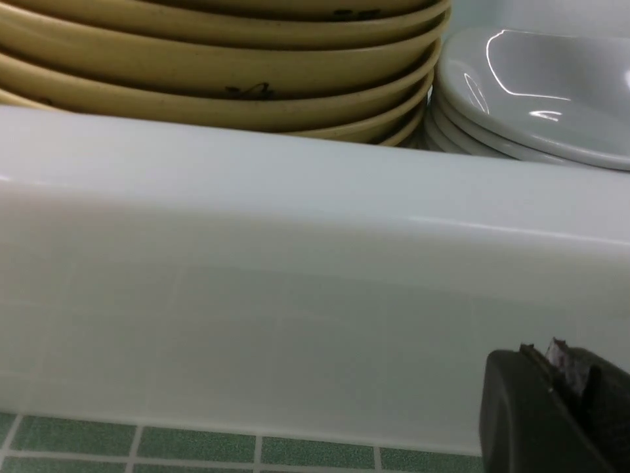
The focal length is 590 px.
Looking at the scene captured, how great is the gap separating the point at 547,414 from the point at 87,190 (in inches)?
4.27

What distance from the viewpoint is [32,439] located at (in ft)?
0.722

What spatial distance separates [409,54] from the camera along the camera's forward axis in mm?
233

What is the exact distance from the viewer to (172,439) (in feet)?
0.738

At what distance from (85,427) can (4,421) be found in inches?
1.19

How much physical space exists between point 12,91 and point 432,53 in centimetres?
16.2

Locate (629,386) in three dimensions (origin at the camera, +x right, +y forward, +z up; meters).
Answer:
(0.051, 0.096, -0.024)

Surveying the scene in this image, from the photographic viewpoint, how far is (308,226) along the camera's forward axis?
140mm

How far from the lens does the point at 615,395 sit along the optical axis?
0.313ft

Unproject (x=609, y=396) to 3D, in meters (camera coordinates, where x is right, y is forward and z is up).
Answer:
(0.048, 0.096, -0.026)

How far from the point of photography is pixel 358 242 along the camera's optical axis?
0.143 meters

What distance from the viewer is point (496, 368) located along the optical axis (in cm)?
11.1

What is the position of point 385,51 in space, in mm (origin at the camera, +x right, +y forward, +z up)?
(26, 219, 68)

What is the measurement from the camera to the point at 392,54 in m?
0.223

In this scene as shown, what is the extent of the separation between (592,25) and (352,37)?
0.267 metres

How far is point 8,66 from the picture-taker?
0.633ft
